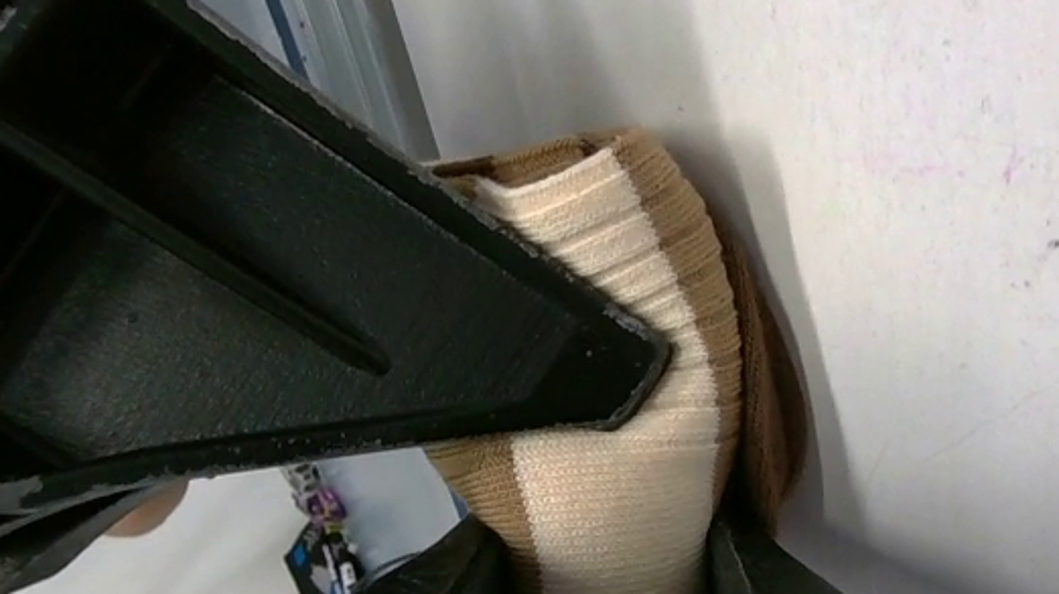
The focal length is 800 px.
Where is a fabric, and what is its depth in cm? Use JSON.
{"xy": [603, 515], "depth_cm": 10.4}
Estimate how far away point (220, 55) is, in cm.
8.9
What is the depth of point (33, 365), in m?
0.10
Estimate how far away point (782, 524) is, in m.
0.14
